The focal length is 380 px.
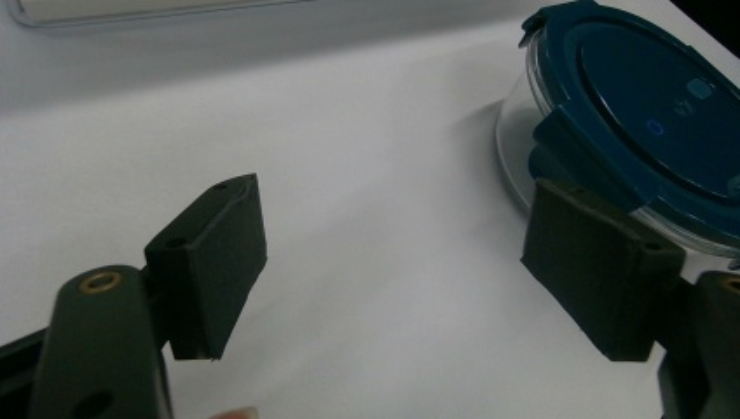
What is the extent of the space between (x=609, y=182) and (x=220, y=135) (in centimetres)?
16.8

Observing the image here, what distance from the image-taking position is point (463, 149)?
0.222 meters

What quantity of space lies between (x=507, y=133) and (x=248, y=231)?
17.0 centimetres

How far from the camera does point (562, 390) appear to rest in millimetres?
167

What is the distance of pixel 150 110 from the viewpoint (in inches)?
6.63

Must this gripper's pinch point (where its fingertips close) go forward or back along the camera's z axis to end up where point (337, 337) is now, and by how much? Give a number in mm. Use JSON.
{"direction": "forward", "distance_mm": 39}

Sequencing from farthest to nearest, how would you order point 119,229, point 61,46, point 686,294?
1. point 61,46
2. point 119,229
3. point 686,294

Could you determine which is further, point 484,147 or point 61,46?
point 484,147

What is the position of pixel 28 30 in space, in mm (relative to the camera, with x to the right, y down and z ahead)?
(-152, -80, 168)

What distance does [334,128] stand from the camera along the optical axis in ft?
0.650

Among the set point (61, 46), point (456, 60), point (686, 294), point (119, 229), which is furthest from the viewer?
point (456, 60)

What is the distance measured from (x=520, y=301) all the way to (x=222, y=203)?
0.495 feet

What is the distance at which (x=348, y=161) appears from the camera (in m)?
0.191

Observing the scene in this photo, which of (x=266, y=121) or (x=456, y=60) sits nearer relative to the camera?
(x=266, y=121)

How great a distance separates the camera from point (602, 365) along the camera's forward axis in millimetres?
180

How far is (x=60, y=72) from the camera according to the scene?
163 millimetres

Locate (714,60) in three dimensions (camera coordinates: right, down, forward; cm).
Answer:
(38.0, -16.5, 41.6)

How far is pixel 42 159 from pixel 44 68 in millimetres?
47

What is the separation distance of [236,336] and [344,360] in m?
0.041

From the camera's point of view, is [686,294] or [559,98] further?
[559,98]

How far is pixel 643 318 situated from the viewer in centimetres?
7.6

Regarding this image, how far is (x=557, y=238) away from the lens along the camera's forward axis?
0.311 feet

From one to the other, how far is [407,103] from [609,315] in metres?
0.172

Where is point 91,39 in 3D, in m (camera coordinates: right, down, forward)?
(-0.131, -0.080, 0.176)

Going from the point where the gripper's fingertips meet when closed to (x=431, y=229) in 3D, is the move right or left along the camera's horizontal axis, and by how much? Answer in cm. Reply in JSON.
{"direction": "right", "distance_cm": 2.6}

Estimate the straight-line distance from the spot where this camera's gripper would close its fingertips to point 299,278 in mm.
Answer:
65

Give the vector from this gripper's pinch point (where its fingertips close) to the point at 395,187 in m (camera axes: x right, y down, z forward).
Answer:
(0.008, -0.007, 0.084)
